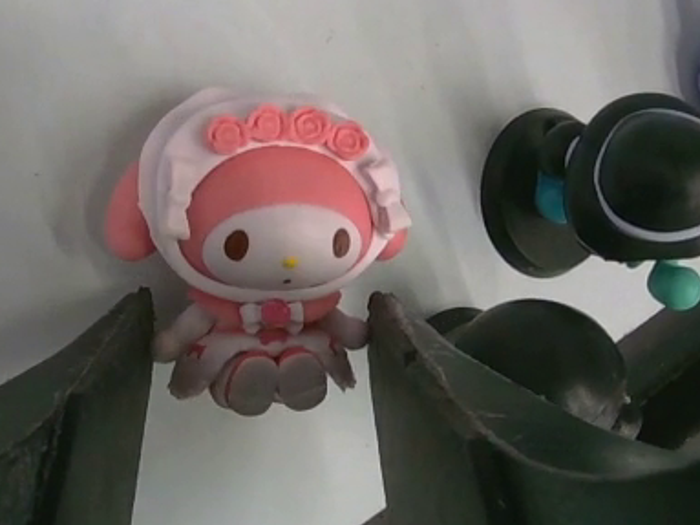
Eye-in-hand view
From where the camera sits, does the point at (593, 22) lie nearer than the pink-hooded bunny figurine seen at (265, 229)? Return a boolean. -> false
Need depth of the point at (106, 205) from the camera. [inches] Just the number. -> 5.7
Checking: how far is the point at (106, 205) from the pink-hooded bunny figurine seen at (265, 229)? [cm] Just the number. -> 4.1
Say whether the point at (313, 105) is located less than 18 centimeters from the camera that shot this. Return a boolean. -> true
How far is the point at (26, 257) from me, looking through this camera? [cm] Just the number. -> 13.7
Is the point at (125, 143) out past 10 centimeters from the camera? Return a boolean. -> true
